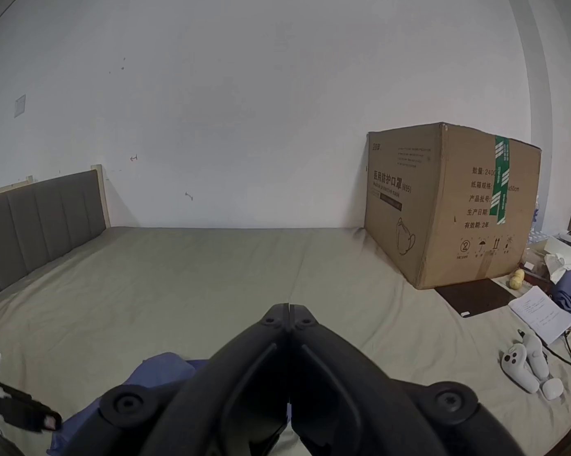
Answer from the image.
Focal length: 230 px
### does the point at (415, 45) sit further than 2 metres away from the lens
Format: JSON
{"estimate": false}

### Is the point at (103, 100) nearer to the camera than the cardboard box at (451, 204), or the other way round? Format: JSON
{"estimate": "cardboard box at (451, 204)"}

### Which one is less deep in the scene, the point at (184, 166) or the point at (189, 254)? Format: JSON
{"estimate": "point at (189, 254)"}

### Distance of the point at (466, 132) from the lens, in meters? Format: JSON
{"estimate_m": 0.478}

### Find the distance between the point at (100, 112) and the camera. Report lengths in meters. Format: JSON
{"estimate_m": 0.978}

